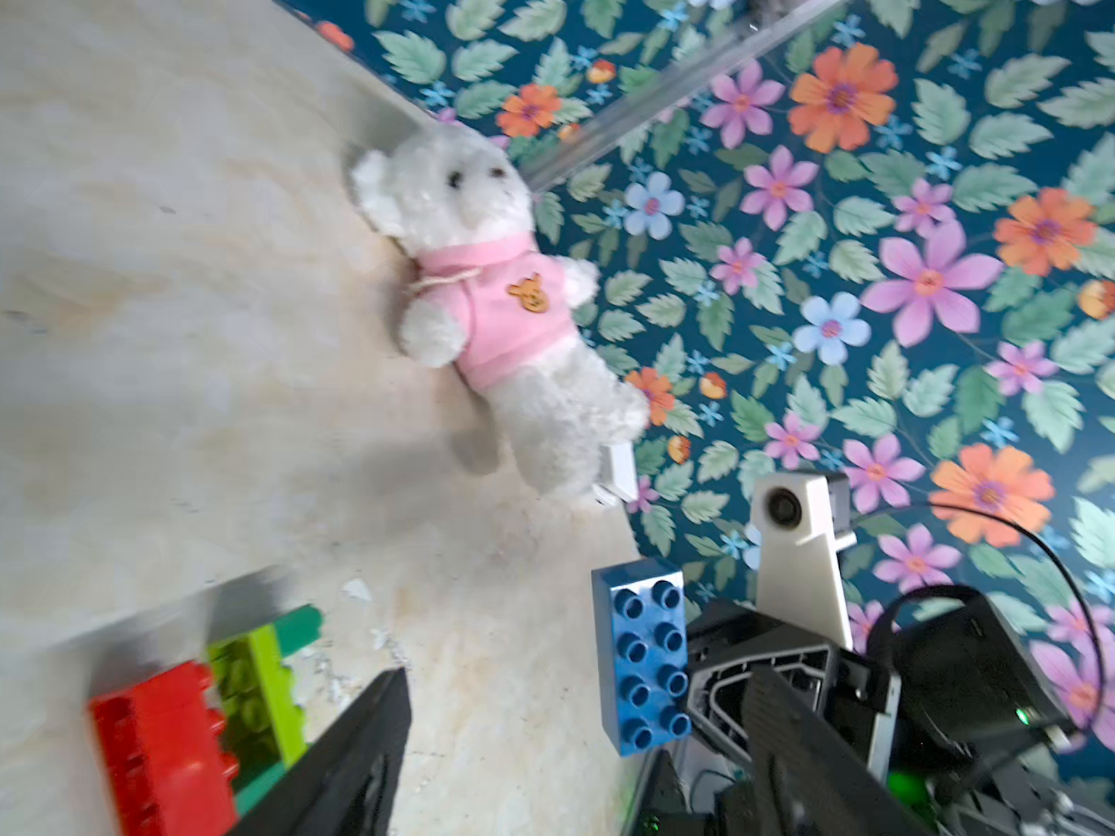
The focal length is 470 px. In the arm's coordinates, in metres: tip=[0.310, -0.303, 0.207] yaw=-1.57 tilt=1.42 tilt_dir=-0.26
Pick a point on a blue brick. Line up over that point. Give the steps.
Blue brick: pixel (634, 590)
Where the gripper would land: (140, 788)
Gap right in the picture ~ 0.058 m
Gap up in the picture ~ 0.050 m
Picture right, in the arm's axes = (cos(yaw), sin(yaw)) = (cos(-1.57), sin(-1.57)) = (0.001, -1.000)
Picture up, in the arm's axes = (-sin(yaw), cos(yaw)) = (1.000, 0.001)
Move = gap right * picture right + gap up * picture up = 0.058 * (0.001, -1.000) + 0.050 * (1.000, 0.001) = (0.050, -0.058) m
New position = tip + move = (0.310, -0.303) + (0.050, -0.058) = (0.360, -0.361) m
Length of the move = sqrt(0.050**2 + (-0.058)**2) = 0.077 m
Lined up already (within 0.02 m)? 0.077 >= 0.02, so no
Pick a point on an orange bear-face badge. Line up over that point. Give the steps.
Orange bear-face badge: pixel (527, 291)
Where the gripper would land: (140, 788)
Gap right in the picture ~ 0.063 m
Gap up in the picture ~ 0.331 m
Picture right, in the arm's axes = (cos(yaw), sin(yaw)) = (cos(-1.57), sin(-1.57)) = (0.001, -1.000)
Picture up, in the arm's axes = (-sin(yaw), cos(yaw)) = (1.000, 0.001)
Move = gap right * picture right + gap up * picture up = 0.063 * (0.001, -1.000) + 0.331 * (1.000, 0.001) = (0.331, -0.063) m
New position = tip + move = (0.310, -0.303) + (0.331, -0.063) = (0.641, -0.366) m
Length of the move = sqrt(0.331**2 + (-0.063)**2) = 0.337 m
Lined up already (within 0.02 m)? 0.337 >= 0.02, so no
